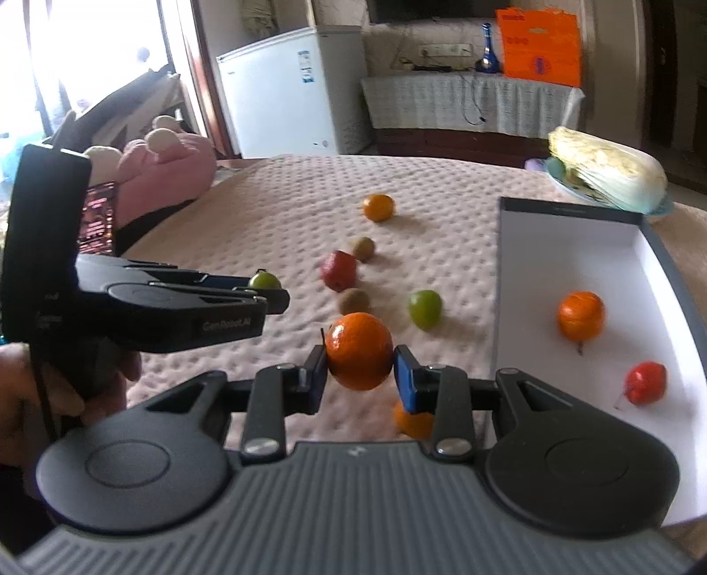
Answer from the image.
<question>Suppose a depth sensor read the small orange near [359, 342] as exactly as far away as the red fruit near [337, 272], and the reading for the red fruit near [337, 272] was accurate. Was the reading for the small orange near [359, 342] too low or too high?</question>
<answer>too high</answer>
<question>Would the lens need a longer focus distance for the red fruit near [337, 272] than for the small orange near [359, 342]?</question>
<answer>yes</answer>
